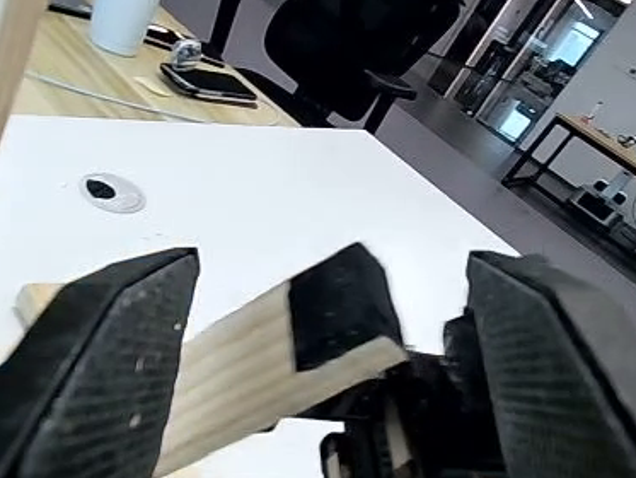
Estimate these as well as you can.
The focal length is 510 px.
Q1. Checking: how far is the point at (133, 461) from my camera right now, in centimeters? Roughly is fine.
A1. Around 7 cm.

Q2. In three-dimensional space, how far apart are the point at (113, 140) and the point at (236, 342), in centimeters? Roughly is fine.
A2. Estimated: 46 cm.

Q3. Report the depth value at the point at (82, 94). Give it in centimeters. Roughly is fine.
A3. Around 61 cm.

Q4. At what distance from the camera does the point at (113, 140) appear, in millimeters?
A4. About 555 mm.

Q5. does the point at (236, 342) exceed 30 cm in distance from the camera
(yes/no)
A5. no

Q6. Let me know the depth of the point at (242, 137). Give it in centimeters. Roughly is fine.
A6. Close to 73 cm.

